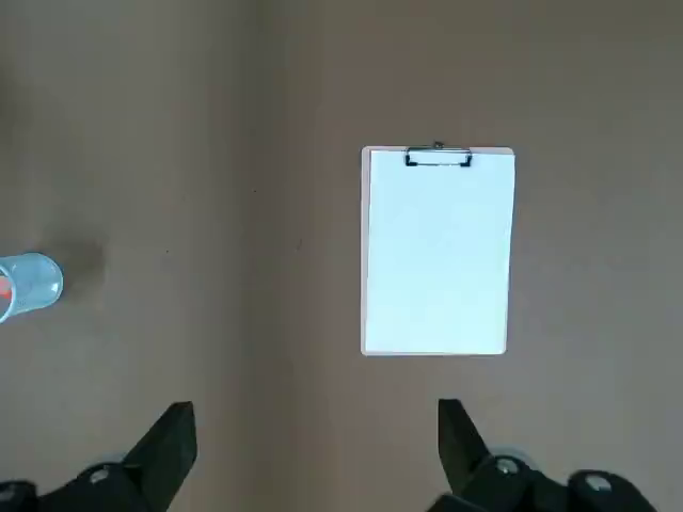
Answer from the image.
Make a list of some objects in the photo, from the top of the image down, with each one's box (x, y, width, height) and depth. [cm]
1. white clipboard: [361, 143, 154, 212]; 60.6 cm
2. blue plastic cup: [0, 253, 63, 70]; 54.9 cm
3. red object: [0, 276, 12, 24]; 51.6 cm

